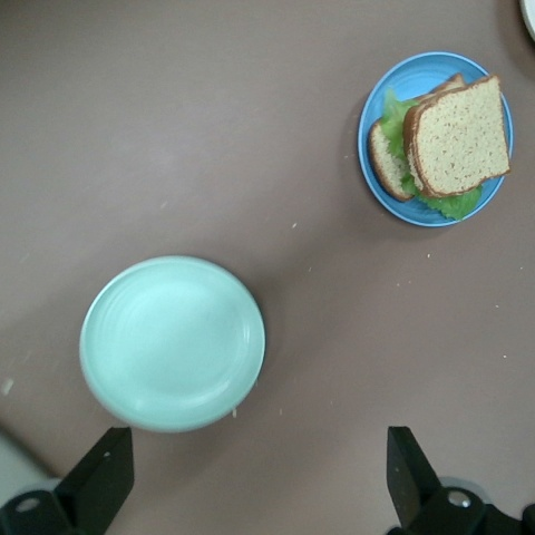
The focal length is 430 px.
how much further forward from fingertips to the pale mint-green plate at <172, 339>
Something like 32.8 cm.
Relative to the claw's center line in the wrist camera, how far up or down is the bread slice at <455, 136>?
Jog 18.1 cm up.
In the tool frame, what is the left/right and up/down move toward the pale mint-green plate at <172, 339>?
You'd move 12.4 cm left and 4.4 cm down.
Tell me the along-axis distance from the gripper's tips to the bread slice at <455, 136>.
31.6 cm.
